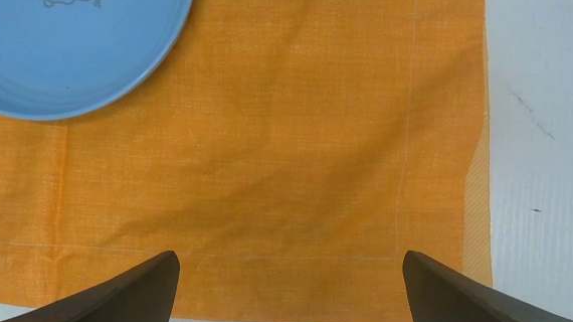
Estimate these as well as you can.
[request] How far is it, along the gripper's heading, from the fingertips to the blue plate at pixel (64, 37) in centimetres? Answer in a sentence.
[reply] To be level with the blue plate at pixel (64, 37), the gripper must still advance 18.1 cm.
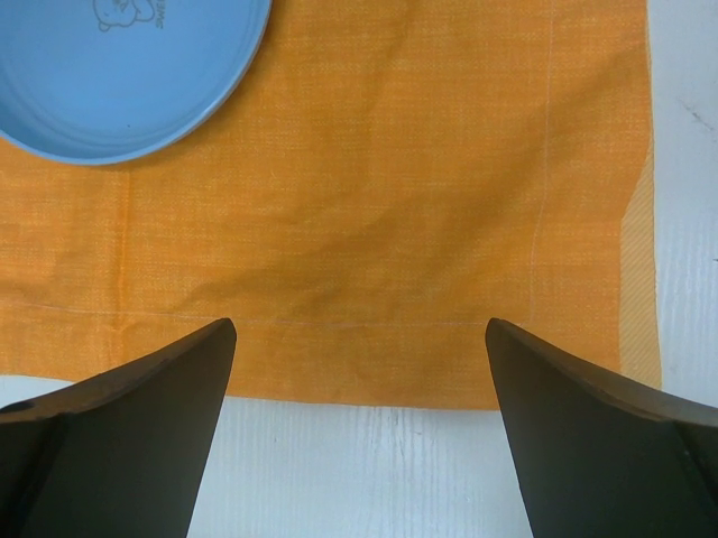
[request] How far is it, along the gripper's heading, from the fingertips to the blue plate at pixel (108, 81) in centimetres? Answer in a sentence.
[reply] To be level with the blue plate at pixel (108, 81), the gripper must still advance 16.7 cm.
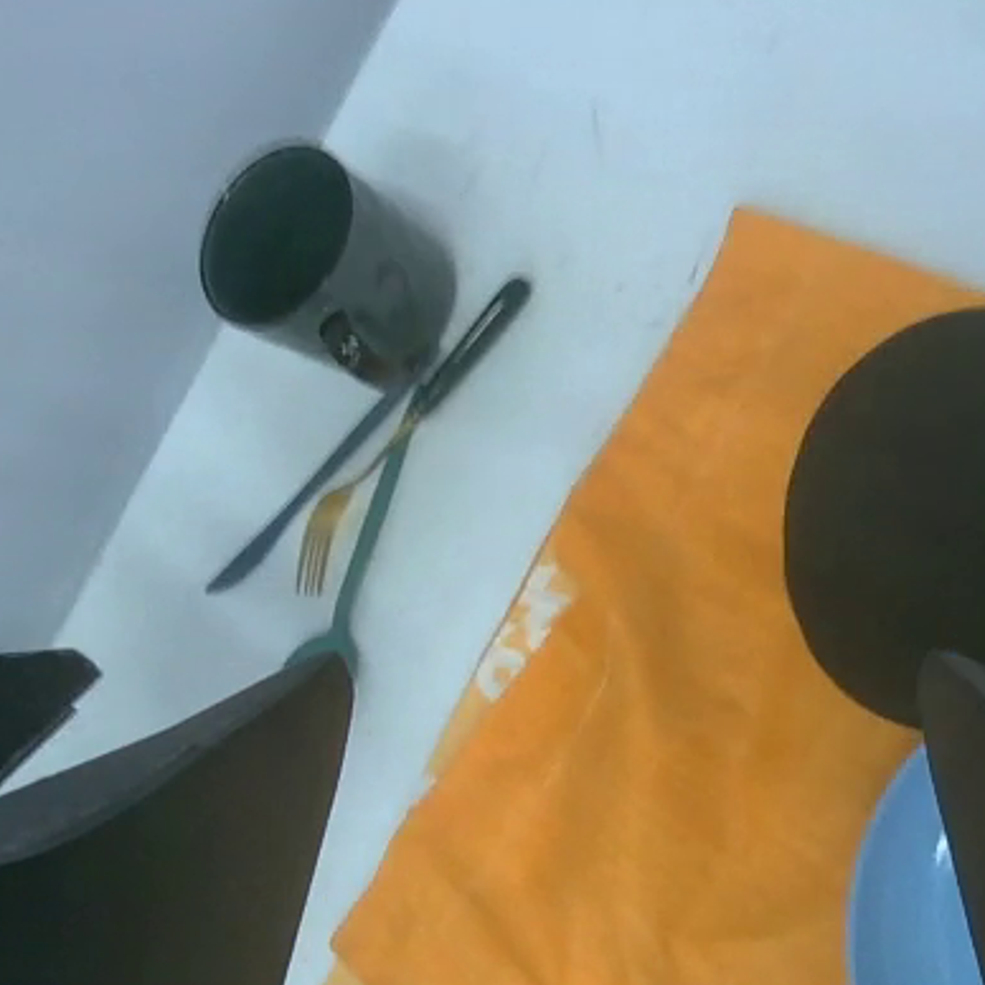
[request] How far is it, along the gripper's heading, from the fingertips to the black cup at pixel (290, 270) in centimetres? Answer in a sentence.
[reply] To be level with the black cup at pixel (290, 270), the gripper must still advance 32.7 cm.
